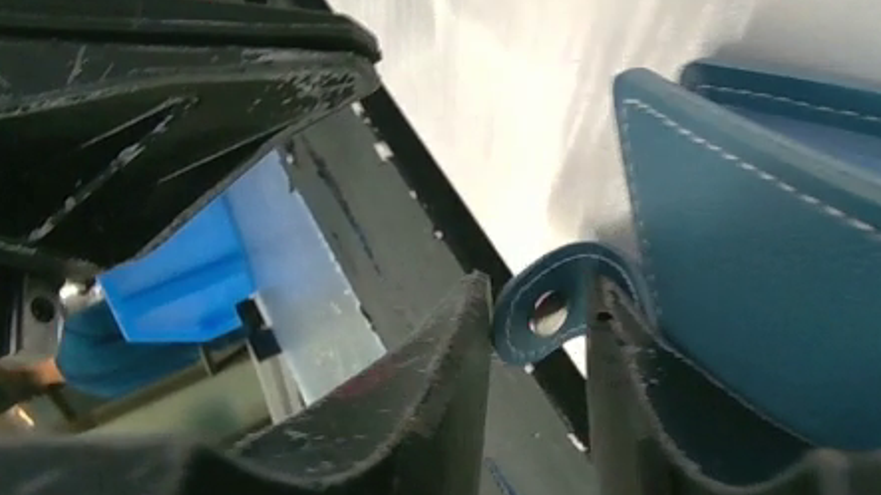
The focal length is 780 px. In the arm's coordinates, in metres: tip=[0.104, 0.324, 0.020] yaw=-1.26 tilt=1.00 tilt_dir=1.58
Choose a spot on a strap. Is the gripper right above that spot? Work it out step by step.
Strap: pixel (565, 273)
Spot straight below the gripper: (539, 291)
Offset right in the picture ≈ 0.003 m
Offset up in the picture ≈ 0.006 m
Picture right, in the arm's axes = (cos(yaw), sin(yaw)) = (cos(-1.26), sin(-1.26)) = (0.306, -0.952)
Picture up, in the arm's axes = (-sin(yaw), cos(yaw)) = (0.952, 0.306)
Move = offset right × picture right + offset up × picture up = 0.003 × (0.306, -0.952) + 0.006 × (0.952, 0.306) = (0.007, -0.001) m
New position = tip + move = (0.104, 0.324) + (0.007, -0.001) = (0.111, 0.323) m
Length of the move = √(0.007² + (-0.001)²) = 0.007 m
Lined up (within 0.02 m)? 0.007 < 0.02, so yes
